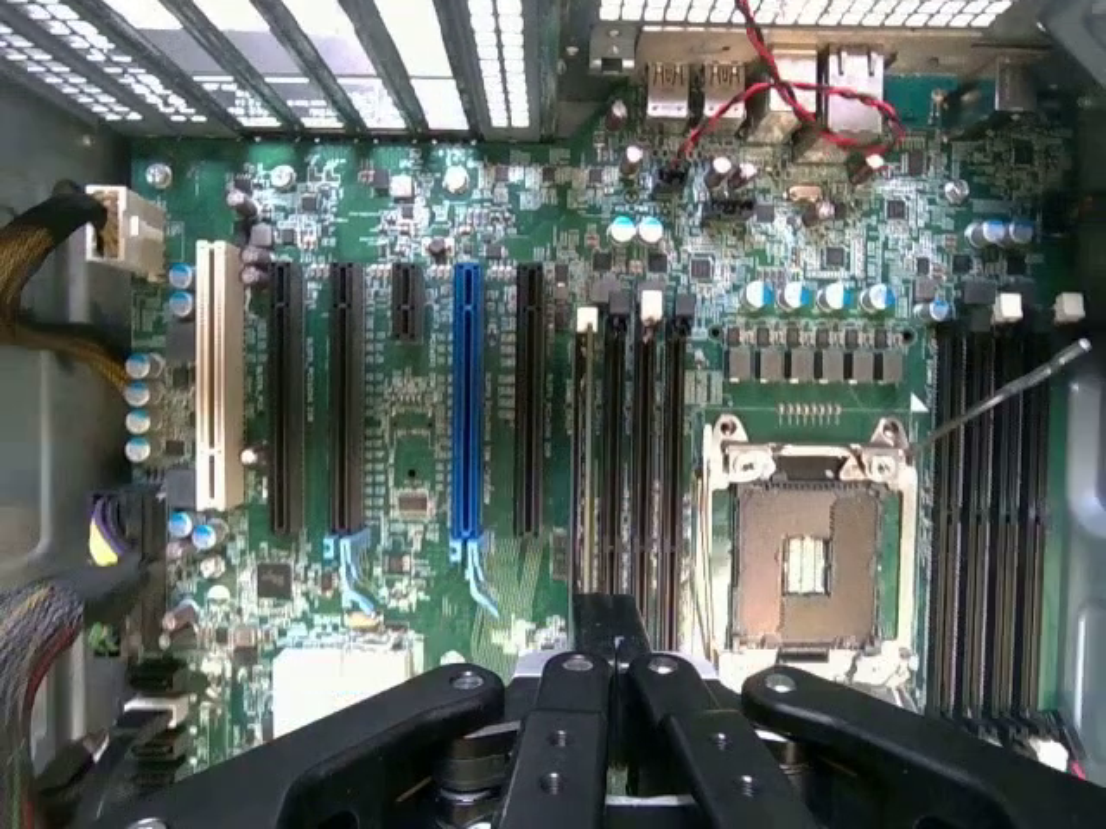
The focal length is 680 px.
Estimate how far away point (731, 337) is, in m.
0.231
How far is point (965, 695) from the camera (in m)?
0.232
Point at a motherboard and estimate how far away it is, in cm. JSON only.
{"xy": [458, 387], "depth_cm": 22.2}
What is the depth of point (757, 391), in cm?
23.3
